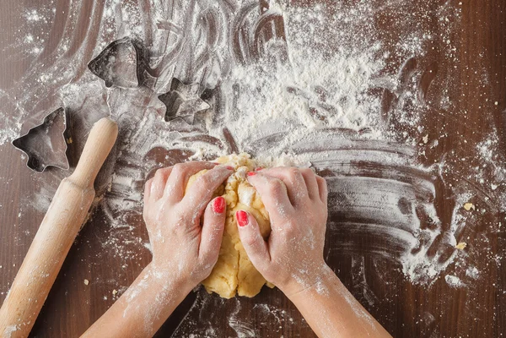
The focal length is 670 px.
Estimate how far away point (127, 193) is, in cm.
80.4
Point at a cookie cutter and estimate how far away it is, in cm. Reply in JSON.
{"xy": [121, 63], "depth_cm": 80.5}
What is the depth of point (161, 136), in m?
0.807
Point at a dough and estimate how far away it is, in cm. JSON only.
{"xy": [232, 248], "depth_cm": 73.8}
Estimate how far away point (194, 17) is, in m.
0.808
